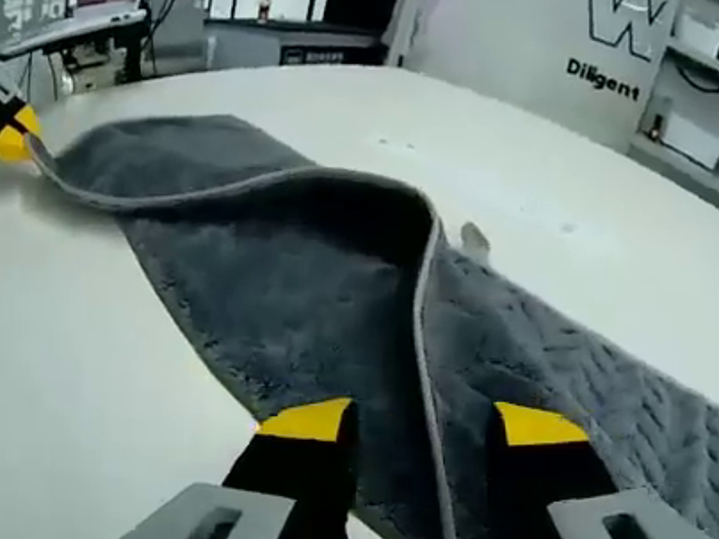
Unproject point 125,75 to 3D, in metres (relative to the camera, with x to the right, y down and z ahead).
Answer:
(-0.515, -0.385, 0.607)

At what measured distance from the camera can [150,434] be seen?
126 mm

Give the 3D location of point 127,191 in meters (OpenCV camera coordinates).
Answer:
(-0.182, -0.055, 0.247)

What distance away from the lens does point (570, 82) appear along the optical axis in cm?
193.9

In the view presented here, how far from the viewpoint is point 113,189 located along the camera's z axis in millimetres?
247

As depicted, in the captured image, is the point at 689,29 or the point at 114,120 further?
the point at 689,29

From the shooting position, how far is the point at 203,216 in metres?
0.234

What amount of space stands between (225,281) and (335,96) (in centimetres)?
49.1

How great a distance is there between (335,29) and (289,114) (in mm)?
2256

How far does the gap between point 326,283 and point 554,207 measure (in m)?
0.283

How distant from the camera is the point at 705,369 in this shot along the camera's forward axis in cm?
18.2

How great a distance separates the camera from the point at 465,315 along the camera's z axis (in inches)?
6.75

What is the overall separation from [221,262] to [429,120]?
0.458 metres

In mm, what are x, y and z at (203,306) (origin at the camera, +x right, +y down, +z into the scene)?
(-78, 20, 178)

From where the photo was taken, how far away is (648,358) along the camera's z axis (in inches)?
7.50

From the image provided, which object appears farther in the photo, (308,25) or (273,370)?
(308,25)

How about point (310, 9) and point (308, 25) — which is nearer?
point (308, 25)

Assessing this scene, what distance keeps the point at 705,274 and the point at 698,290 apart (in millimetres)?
65

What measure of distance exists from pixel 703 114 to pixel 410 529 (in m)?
2.614

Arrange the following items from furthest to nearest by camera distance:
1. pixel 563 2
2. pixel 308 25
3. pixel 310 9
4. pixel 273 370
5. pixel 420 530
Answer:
pixel 310 9 > pixel 308 25 > pixel 563 2 > pixel 273 370 > pixel 420 530

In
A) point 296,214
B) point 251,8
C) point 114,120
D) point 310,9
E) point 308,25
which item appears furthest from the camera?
point 251,8

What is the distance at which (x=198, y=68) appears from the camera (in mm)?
2228

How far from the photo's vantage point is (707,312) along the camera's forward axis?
0.238 m
